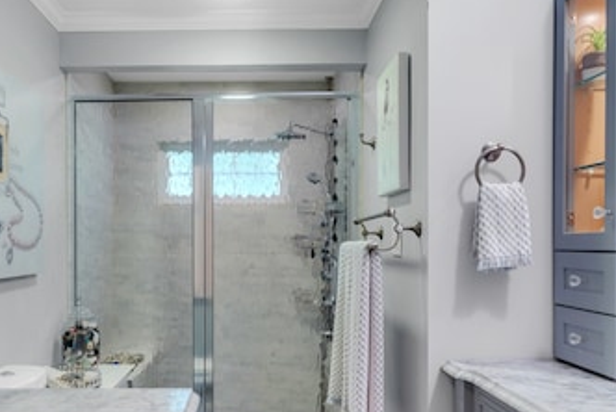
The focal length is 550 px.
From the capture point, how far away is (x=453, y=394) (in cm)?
184

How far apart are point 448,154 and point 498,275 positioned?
1.39 ft

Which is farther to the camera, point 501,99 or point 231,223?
point 231,223

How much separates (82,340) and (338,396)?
4.25 ft

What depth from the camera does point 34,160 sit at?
2.29 meters

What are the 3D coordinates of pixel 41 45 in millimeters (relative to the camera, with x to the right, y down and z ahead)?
(-1276, -767, 2530)

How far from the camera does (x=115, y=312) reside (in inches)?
116

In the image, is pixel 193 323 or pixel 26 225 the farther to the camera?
pixel 193 323

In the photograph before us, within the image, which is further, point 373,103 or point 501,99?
point 373,103

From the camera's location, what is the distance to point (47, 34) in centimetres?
261

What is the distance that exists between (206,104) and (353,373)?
168 cm

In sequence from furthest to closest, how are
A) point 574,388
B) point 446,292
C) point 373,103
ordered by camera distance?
point 373,103, point 446,292, point 574,388

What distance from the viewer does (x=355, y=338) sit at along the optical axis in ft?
6.91

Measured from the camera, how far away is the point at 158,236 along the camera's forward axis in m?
3.01

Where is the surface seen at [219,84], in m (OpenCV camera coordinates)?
(-0.53, -0.72, 3.26)

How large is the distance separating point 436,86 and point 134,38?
1703mm

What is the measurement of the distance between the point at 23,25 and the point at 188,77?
0.96 metres

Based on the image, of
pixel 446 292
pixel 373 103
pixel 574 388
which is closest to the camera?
pixel 574 388

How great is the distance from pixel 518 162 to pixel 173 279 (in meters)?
1.89

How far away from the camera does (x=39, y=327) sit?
239 cm

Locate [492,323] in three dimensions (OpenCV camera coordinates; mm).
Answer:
(588, 387, 1865)

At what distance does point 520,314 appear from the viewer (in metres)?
1.88

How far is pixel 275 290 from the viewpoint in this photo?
304 centimetres
